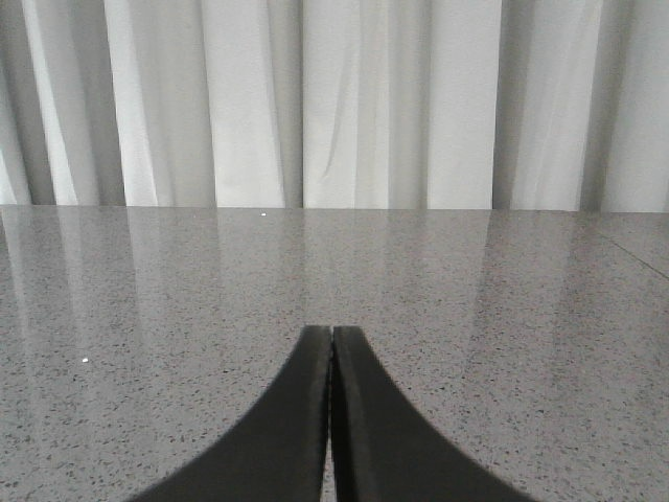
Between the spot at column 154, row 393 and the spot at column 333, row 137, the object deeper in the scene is the spot at column 333, row 137.
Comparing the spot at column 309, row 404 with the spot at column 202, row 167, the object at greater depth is the spot at column 202, row 167.
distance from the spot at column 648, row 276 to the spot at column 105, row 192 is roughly 0.715 metres
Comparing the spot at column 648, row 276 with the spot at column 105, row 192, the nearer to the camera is the spot at column 648, row 276.
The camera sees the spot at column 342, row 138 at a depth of 0.716 metres.
